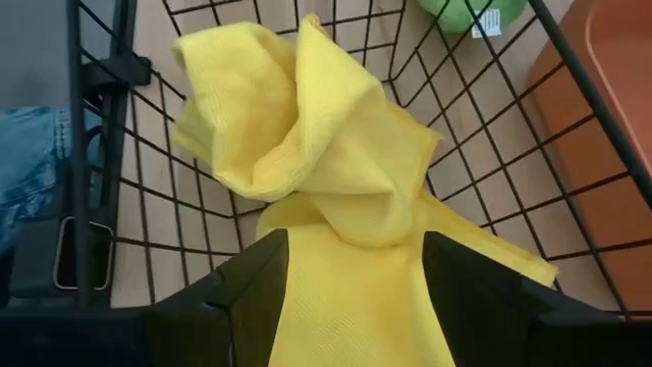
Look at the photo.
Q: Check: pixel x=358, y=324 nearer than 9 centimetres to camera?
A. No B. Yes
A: A.
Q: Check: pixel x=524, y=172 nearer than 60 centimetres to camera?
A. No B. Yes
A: B.
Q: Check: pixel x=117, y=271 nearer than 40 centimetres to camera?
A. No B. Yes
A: B.
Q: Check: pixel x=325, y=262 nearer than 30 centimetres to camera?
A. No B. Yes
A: B.
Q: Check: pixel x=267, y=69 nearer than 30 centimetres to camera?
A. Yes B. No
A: A.
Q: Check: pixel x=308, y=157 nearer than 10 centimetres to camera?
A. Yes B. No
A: B.
